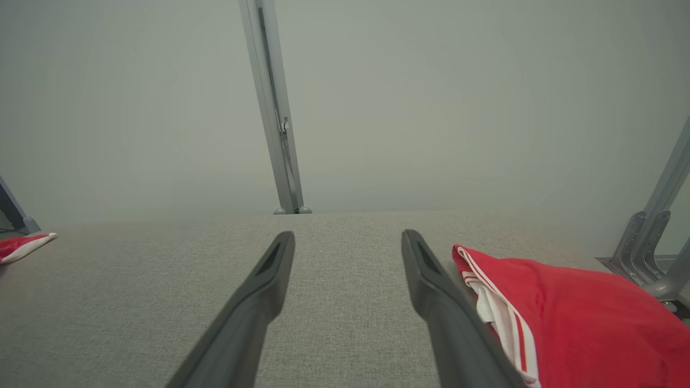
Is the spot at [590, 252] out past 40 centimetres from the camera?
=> Yes.
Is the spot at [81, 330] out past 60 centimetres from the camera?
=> No.
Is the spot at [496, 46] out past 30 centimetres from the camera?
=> Yes.
